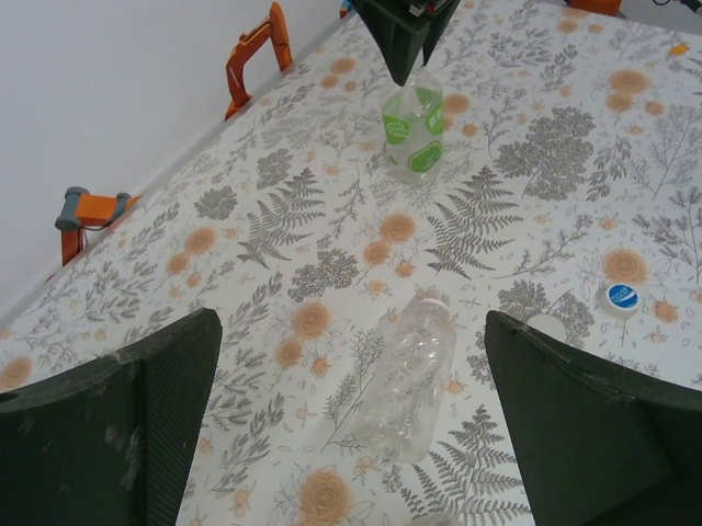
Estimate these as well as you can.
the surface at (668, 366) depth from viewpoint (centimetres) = 37.7
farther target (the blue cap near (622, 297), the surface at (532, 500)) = blue cap near (622, 297)
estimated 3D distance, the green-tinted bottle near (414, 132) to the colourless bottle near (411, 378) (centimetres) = 25.7
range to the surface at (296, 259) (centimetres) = 51.0
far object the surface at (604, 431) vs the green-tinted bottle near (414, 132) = green-tinted bottle near (414, 132)
